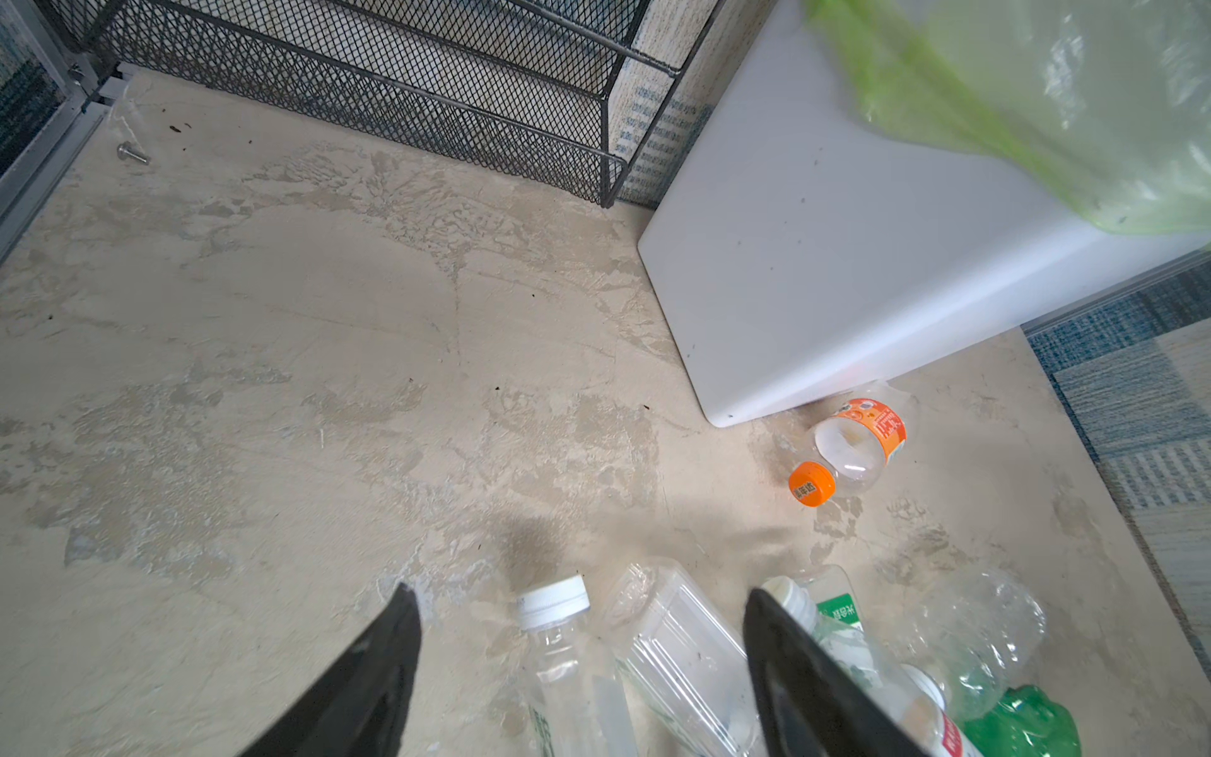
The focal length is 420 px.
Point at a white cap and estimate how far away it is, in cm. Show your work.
Pixel: (557, 600)
Opposite edges: (518, 613), (586, 592)
Size in the image = √((586 − 518)² + (613 − 592)²) = 71 px
True size ≈ 3.7 cm
Distance = focal length × true size / size in the image = 420 × 3.7 / 71 = 21.9 cm
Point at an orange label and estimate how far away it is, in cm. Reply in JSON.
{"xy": [872, 414], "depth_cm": 37.2}
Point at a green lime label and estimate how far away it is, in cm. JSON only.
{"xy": [839, 608], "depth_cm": 29.6}
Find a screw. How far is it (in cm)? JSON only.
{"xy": [128, 153], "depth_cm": 29.9}
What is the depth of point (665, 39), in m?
0.361
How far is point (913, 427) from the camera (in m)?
0.472
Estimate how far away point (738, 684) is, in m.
0.236
